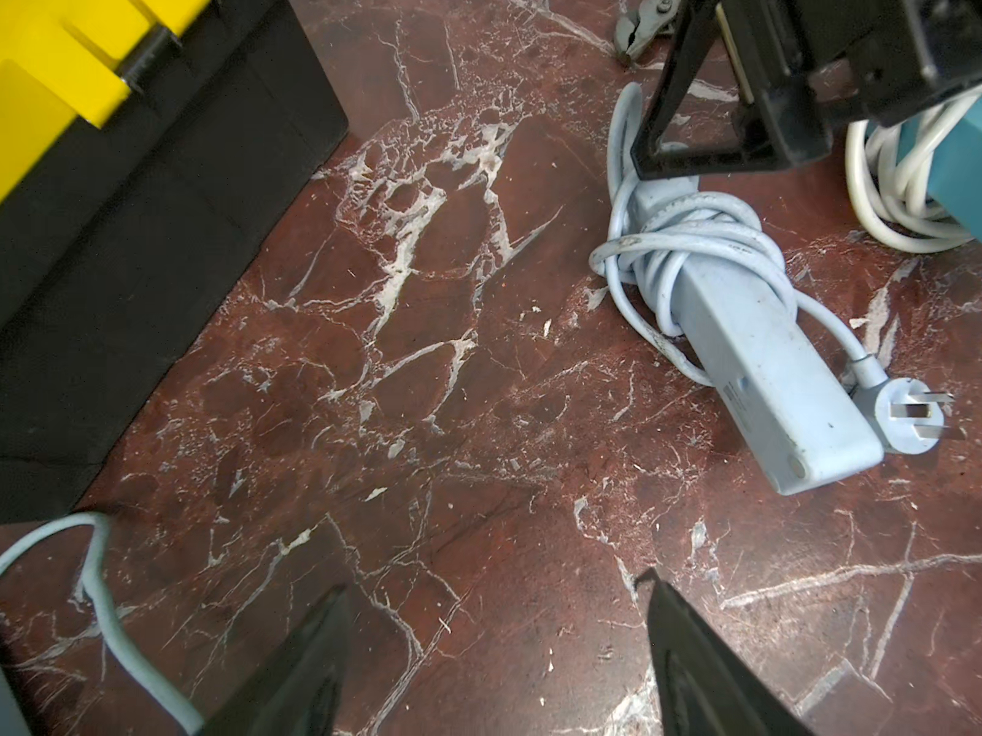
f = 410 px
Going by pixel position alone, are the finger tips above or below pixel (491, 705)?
above
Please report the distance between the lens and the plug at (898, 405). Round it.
about 21 centimetres
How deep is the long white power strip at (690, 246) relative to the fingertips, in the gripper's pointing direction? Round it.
about 14 centimetres
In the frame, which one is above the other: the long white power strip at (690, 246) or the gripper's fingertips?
the long white power strip at (690, 246)
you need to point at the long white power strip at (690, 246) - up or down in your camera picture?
up
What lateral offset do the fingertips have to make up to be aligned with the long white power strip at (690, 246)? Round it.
9 centimetres to the right
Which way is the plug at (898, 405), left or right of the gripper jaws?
right
